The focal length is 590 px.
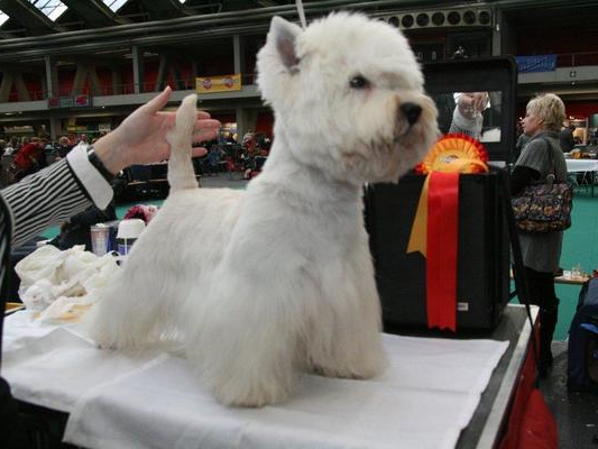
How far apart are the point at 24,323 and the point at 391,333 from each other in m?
0.94

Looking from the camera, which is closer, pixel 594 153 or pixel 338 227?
pixel 338 227

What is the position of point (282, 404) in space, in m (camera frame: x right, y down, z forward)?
(-0.03, 0.32, 1.03)

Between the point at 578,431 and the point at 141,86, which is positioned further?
the point at 141,86

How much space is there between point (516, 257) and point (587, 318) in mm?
1585

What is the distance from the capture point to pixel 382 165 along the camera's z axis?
0.92 meters

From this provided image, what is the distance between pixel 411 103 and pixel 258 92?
28 centimetres

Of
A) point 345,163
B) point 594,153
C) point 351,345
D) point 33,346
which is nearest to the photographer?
point 345,163

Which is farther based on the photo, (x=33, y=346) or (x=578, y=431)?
(x=578, y=431)

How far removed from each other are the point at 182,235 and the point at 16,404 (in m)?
0.42

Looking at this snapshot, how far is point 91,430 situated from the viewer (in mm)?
1043

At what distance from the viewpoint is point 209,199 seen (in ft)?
3.97

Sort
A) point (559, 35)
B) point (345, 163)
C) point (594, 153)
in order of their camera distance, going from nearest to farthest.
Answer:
point (345, 163) < point (594, 153) < point (559, 35)

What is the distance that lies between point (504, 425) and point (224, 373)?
533 millimetres

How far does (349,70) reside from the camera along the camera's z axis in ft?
2.98

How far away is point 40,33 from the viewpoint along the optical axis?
2217 centimetres

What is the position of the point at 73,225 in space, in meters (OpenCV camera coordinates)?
(-1.11, 0.00, 2.91)

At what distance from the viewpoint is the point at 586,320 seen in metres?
2.67

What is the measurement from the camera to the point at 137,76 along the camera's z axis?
21.8m

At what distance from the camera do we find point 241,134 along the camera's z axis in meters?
21.9

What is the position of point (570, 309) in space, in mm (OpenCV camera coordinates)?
(1840, 574, 3944)

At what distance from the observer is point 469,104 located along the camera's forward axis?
173 cm

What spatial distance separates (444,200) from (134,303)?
745 millimetres
